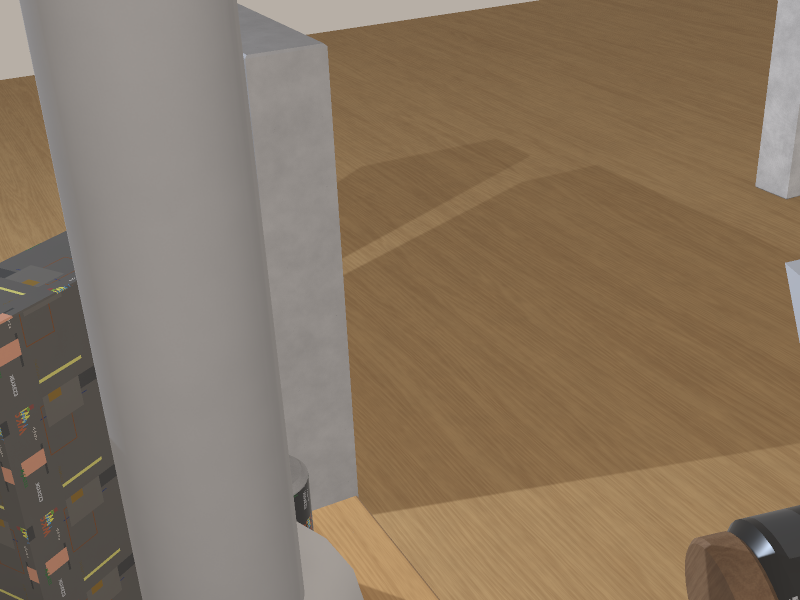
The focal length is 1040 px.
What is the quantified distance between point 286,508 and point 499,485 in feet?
4.697

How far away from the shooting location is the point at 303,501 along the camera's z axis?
666 mm

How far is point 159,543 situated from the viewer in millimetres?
476

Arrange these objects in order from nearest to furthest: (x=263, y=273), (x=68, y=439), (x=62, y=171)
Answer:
(x=62, y=171) → (x=263, y=273) → (x=68, y=439)

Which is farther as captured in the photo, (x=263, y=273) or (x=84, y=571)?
(x=84, y=571)

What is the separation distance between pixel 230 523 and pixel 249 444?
0.040 meters

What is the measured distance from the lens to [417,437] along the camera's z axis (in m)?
2.038

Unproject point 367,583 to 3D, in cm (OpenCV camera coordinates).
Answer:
(-2.4, 20.9, 76.8)

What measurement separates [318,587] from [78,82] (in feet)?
0.982

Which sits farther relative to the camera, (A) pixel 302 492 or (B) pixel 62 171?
(A) pixel 302 492

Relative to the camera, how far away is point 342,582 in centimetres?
56.9

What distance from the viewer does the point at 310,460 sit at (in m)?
1.765

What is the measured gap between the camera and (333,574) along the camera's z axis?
567 mm

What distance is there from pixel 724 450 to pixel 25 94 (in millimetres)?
3521

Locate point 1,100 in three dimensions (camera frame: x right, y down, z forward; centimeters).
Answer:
(-167.3, -83.7, 437.4)

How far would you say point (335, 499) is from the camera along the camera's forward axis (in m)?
1.825

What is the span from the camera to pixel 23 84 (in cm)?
459.8

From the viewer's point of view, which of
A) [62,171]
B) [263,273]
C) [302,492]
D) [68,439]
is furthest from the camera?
[302,492]

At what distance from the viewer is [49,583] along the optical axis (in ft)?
1.852

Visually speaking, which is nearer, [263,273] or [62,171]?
[62,171]

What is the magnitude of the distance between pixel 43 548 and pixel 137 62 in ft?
0.979

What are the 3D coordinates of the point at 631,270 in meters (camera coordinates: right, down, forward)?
(0.594, -0.076, 2.675)

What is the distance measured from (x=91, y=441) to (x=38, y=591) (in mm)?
84
